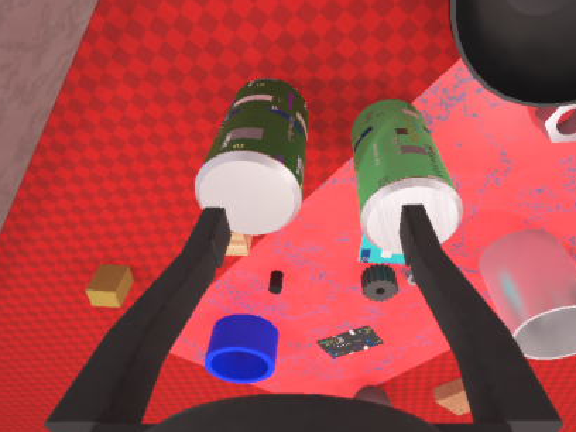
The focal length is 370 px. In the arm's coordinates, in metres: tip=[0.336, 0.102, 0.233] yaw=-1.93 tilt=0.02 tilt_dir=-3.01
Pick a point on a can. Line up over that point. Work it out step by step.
Can: pixel (257, 158)
Going straight down, the gripper lands at: (319, 82)
Offset right in the image ≈ -0.033 m
Offset up in the image ≈ 0.003 m
Image right, in the arm's axes = (cos(yaw), sin(yaw)) = (cos(-1.93), sin(-1.93)) = (-0.352, -0.936)
Image up, in the arm's axes = (-sin(yaw), cos(yaw)) = (0.936, -0.352)
Move = offset right × image right + offset up × image up = -0.033 × (-0.352, -0.936) + 0.003 × (0.936, -0.352) = (0.014, 0.030) m
New position = tip + move = (0.336, 0.102) + (0.014, 0.030) = (0.350, 0.132) m
Length of the move = √(0.014² + 0.030²) = 0.033 m
Already lined up (within 0.02 m)? 0.033 ≥ 0.02, so no
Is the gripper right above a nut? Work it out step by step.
Nut: pixel (568, 126)
Going straight down, the gripper lands at: (319, 82)
Offset right in the image ≈ 0.214 m
Offset up in the image ≈ -0.041 m
Image right, in the arm's axes = (cos(yaw), sin(yaw)) = (cos(-1.93), sin(-1.93)) = (-0.352, -0.936)
Image up, in the arm's axes = (-sin(yaw), cos(yaw)) = (0.936, -0.352)
Move = offset right × image right + offset up × image up = 0.214 × (-0.352, -0.936) + (-0.041) × (0.936, -0.352) = (-0.114, -0.186) m
New position = tip + move = (0.336, 0.102) + (-0.114, -0.186) = (0.222, -0.084) m
Length of the move = √((-0.114)² + (-0.186)²) = 0.218 m
Lined up (within 0.02 m)? 0.218 ≥ 0.02, so no
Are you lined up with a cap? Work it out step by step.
Cap: pixel (276, 281)
Going straight down, the gripper lands at: (319, 82)
Offset right in the image ≈ -0.060 m
Offset up in the image ≈ -0.231 m
Image right, in the arm's axes = (cos(yaw), sin(yaw)) = (cos(-1.93), sin(-1.93)) = (-0.352, -0.936)
Image up, in the arm's axes = (-sin(yaw), cos(yaw)) = (0.936, -0.352)
Move = offset right × image right + offset up × image up = -0.060 × (-0.352, -0.936) + (-0.231) × (0.936, -0.352) = (-0.195, 0.137) m
New position = tip + move = (0.336, 0.102) + (-0.195, 0.137) = (0.141, 0.239) m
Length of the move = √((-0.195)² + 0.137²) = 0.238 m
Lined up (within 0.02 m)? 0.238 ≥ 0.02, so no
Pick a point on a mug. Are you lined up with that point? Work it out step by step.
Mug: pixel (541, 287)
Going straight down, the gripper lands at: (319, 82)
Offset right in the image ≈ 0.204 m
Offset up in the image ≈ -0.177 m
Image right, in the arm's axes = (cos(yaw), sin(yaw)) = (cos(-1.93), sin(-1.93)) = (-0.352, -0.936)
Image up, in the arm's axes = (-sin(yaw), cos(yaw)) = (0.936, -0.352)
Move = offset right × image right + offset up × image up = 0.204 × (-0.352, -0.936) + (-0.177) × (0.936, -0.352) = (-0.237, -0.129) m
New position = tip + move = (0.336, 0.102) + (-0.237, -0.129) = (0.099, -0.027) m
Length of the move = √((-0.237)² + (-0.129)²) = 0.270 m
Lined up (within 0.02 m)? 0.270 ≥ 0.02, so no
